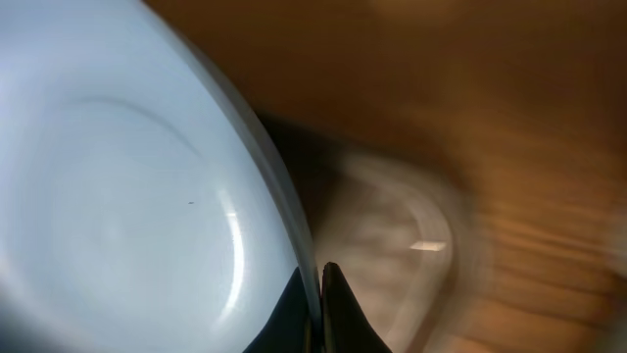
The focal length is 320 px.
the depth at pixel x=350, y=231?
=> That's 15.9 centimetres.
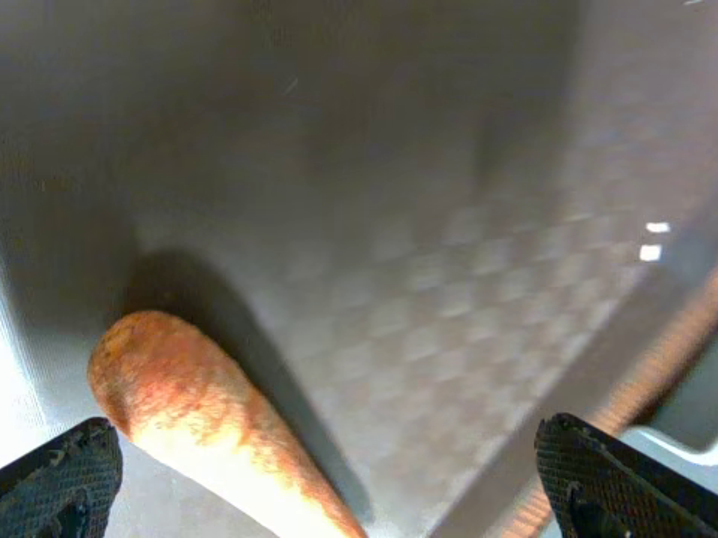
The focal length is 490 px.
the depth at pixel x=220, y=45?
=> That's 9.9 centimetres.
